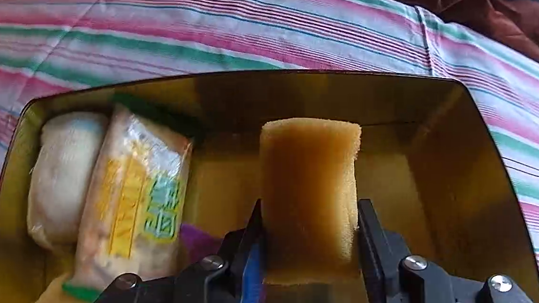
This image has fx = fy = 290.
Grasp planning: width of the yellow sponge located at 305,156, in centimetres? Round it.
3 cm

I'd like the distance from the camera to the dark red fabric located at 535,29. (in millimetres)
404 mm

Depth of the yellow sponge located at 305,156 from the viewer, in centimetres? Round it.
9 cm

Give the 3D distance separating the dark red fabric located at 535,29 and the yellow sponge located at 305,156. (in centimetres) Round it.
55 cm

